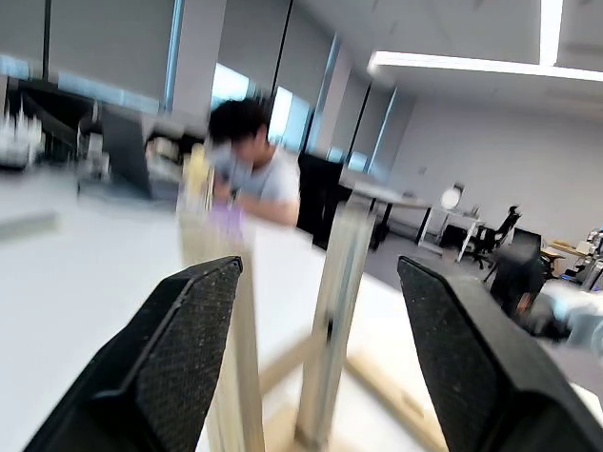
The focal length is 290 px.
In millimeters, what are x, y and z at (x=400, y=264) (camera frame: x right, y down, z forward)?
(33, 13, 95)

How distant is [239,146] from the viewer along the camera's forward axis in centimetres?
99.5

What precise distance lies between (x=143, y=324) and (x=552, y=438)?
0.077 m

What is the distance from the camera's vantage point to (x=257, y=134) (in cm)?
100.4

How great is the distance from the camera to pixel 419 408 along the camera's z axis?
35.3cm

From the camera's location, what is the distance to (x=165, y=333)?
0.188ft

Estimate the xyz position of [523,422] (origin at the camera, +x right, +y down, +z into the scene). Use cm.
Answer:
(3.9, 3.5, 4.7)

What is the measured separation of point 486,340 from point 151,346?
2.49 inches

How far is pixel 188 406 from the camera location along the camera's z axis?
0.209 feet

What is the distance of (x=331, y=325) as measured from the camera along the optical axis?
247 mm

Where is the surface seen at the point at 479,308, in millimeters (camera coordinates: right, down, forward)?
(37, 17, 58)

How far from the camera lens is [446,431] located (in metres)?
0.064

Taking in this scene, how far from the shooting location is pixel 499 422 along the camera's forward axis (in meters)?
0.049

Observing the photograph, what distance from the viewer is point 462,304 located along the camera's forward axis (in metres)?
0.059
